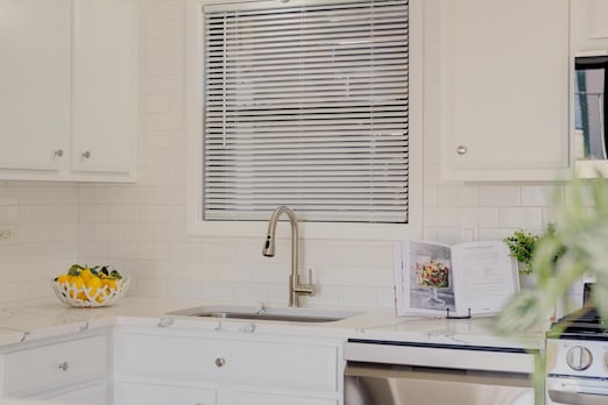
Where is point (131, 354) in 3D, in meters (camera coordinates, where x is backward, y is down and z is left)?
(-3.90, 0.59, 0.67)

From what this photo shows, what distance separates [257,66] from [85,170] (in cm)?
88

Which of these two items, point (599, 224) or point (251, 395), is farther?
point (251, 395)

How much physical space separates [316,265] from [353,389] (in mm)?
895

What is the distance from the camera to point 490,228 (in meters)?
4.00

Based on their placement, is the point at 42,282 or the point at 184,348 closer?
the point at 184,348

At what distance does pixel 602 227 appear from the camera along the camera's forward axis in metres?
1.17

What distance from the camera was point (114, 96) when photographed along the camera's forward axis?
14.5ft

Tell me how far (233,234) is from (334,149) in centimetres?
60

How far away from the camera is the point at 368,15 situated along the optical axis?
4.22m

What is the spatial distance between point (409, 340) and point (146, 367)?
1072 mm

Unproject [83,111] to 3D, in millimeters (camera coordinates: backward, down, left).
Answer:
(-4218, -386, 932)

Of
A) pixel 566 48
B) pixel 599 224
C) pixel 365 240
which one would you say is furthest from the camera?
pixel 365 240

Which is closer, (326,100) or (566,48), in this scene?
(566,48)

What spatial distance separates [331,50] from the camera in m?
4.30

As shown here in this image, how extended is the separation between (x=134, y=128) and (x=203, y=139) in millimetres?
323

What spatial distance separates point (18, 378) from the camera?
3.44 m

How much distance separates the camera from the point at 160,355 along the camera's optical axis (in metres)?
3.84

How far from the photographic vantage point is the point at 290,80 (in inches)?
172

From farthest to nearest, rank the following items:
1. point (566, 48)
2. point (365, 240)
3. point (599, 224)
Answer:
point (365, 240)
point (566, 48)
point (599, 224)

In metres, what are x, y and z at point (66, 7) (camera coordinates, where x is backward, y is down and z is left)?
(-4.11, -0.80, 0.97)

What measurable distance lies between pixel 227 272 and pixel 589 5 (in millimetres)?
1933

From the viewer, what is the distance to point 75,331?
3.66 metres
